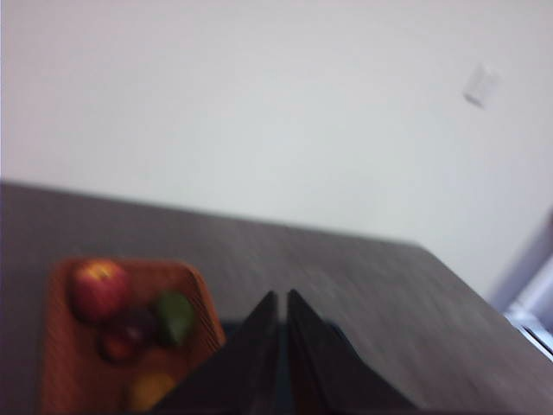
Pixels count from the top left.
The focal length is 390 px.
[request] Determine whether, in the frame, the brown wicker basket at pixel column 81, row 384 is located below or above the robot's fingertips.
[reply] below
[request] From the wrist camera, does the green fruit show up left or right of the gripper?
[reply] left
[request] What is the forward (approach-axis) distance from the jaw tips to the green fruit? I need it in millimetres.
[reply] 319 millimeters
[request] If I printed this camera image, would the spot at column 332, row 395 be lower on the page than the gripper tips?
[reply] yes
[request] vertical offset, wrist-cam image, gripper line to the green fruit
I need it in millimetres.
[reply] 227 millimeters down
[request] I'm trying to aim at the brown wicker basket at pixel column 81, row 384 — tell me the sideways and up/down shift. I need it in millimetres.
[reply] 218 millimeters to the left, then 256 millimeters down
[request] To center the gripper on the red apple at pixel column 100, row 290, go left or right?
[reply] left
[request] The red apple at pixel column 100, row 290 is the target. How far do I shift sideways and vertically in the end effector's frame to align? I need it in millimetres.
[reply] 219 millimeters to the left, then 185 millimeters down
